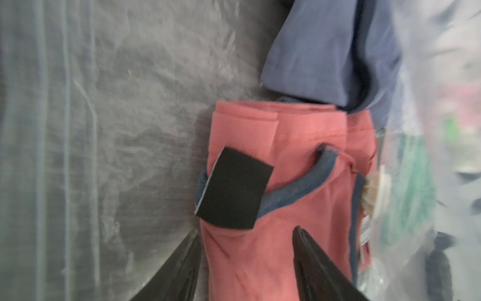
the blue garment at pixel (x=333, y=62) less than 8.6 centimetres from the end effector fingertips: no
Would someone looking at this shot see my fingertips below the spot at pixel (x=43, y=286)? no
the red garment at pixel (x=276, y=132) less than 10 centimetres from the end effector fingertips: yes
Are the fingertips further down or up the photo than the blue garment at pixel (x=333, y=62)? down
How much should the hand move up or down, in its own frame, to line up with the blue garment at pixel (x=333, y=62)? up: 8.4 centimetres
